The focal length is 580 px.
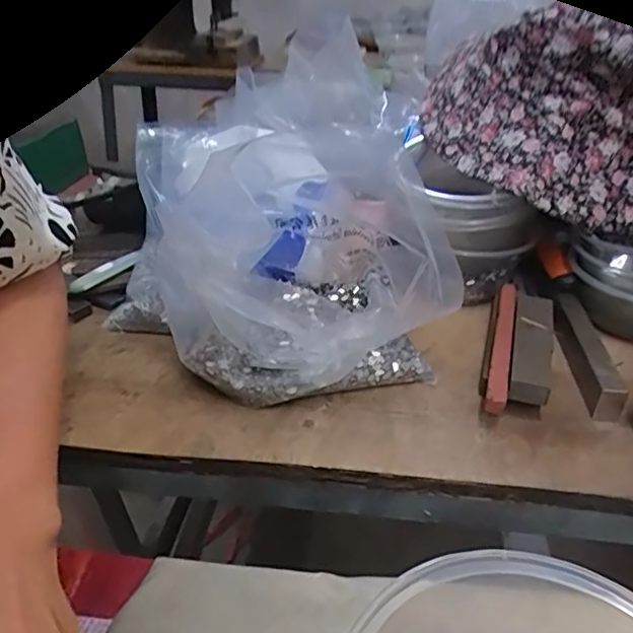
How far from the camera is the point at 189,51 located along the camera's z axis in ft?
4.931

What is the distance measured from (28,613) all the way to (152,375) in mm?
197

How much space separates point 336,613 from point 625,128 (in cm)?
35.8

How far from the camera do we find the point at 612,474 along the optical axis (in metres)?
0.332

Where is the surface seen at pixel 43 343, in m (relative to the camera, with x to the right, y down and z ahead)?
(-0.152, 0.015, 0.321)

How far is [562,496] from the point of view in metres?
0.327

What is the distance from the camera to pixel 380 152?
483 mm

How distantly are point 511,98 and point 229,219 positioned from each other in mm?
224

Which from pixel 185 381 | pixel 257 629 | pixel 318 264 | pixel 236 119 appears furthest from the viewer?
pixel 236 119

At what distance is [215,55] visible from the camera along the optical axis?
149.8 centimetres

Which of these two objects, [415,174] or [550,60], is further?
[415,174]

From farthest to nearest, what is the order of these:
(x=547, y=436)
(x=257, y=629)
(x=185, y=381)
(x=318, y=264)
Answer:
1. (x=318, y=264)
2. (x=185, y=381)
3. (x=547, y=436)
4. (x=257, y=629)

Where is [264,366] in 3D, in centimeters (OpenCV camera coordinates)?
(-3.4, 3.2, 37.1)

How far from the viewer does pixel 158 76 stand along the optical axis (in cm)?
152.1

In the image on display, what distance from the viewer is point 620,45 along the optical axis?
354 mm

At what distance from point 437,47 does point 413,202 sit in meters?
0.402

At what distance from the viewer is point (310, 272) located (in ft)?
1.469

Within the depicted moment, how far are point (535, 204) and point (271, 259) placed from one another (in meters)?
0.191

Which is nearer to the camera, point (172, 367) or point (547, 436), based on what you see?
point (547, 436)

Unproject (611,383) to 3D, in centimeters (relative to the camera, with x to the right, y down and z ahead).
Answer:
(18.3, 4.2, 36.0)

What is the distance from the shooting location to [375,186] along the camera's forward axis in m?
0.483

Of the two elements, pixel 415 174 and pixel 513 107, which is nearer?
pixel 513 107

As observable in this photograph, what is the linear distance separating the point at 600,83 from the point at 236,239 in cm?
26.9
